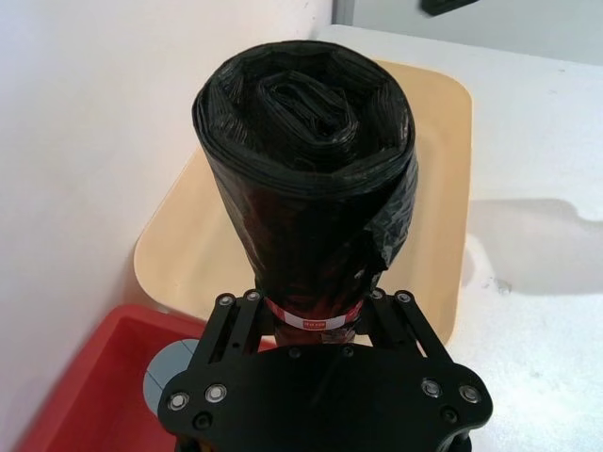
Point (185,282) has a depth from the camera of 13.3 in.
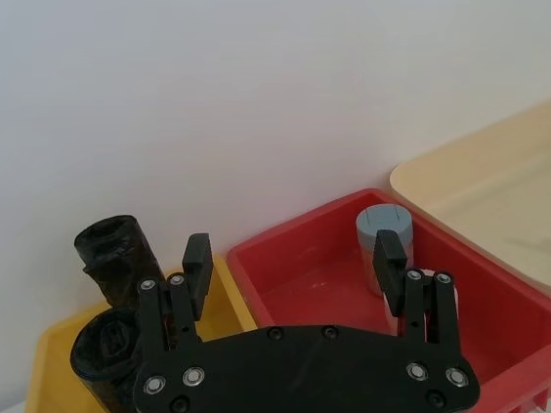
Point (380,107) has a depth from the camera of 16.2 in.
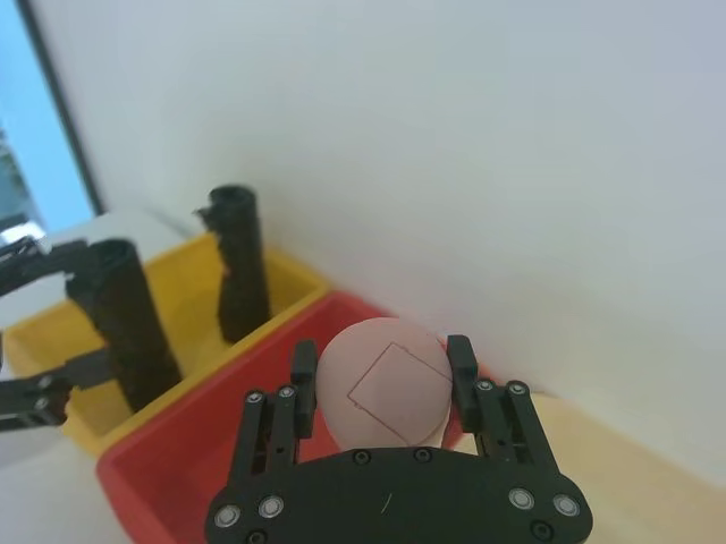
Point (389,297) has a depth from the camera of 16.2 in.
